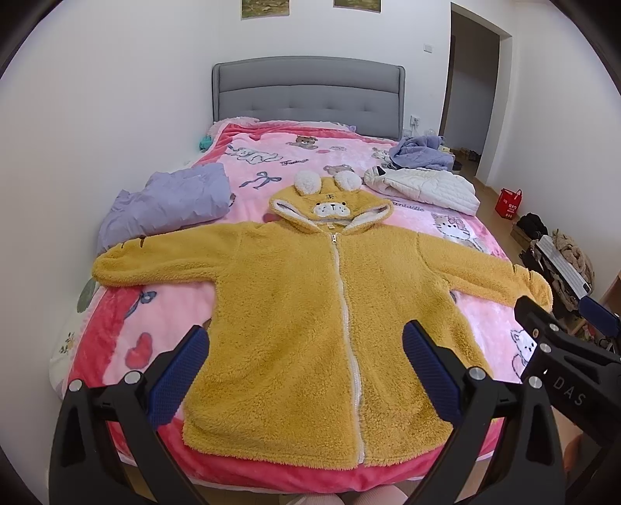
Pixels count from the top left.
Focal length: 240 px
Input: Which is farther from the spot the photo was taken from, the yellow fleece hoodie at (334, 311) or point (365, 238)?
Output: Point (365, 238).
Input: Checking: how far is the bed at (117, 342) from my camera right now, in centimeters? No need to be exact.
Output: 39 cm.
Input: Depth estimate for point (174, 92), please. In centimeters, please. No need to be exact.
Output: 100 cm.
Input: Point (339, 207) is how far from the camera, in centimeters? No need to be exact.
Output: 72 cm.
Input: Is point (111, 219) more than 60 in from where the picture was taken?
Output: No.
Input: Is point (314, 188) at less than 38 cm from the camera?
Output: No.
